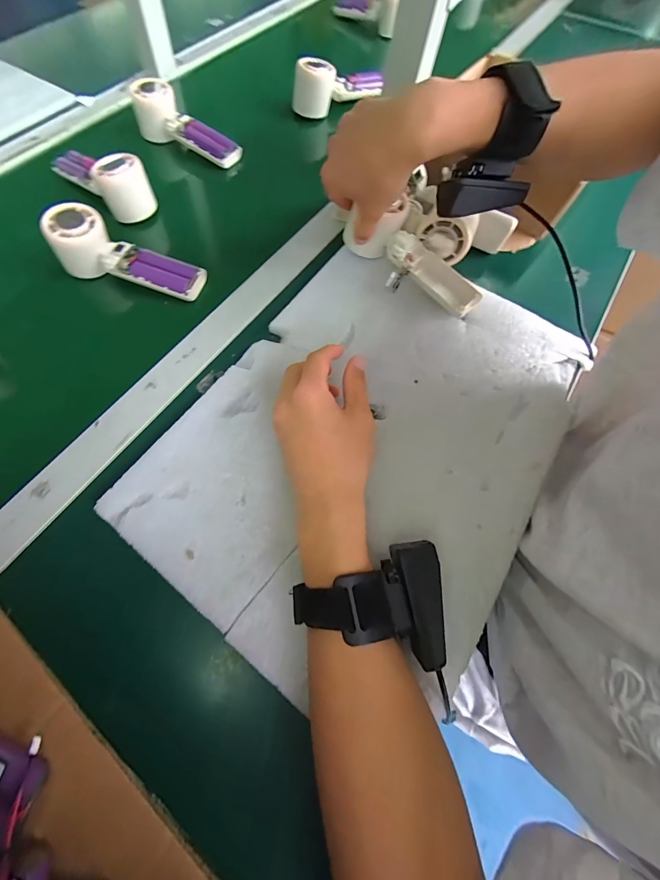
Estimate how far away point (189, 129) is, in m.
0.46
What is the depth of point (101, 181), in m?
0.41
